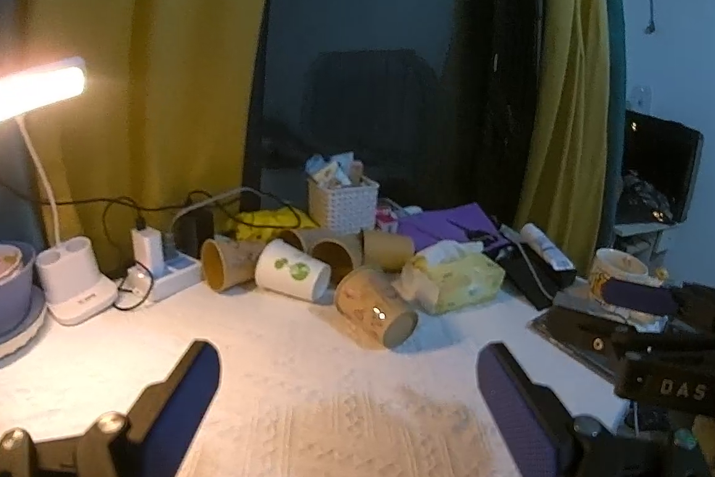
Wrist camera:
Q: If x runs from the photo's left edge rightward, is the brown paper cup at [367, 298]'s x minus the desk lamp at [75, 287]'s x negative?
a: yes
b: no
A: b
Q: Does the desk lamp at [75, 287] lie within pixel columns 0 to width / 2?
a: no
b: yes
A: b
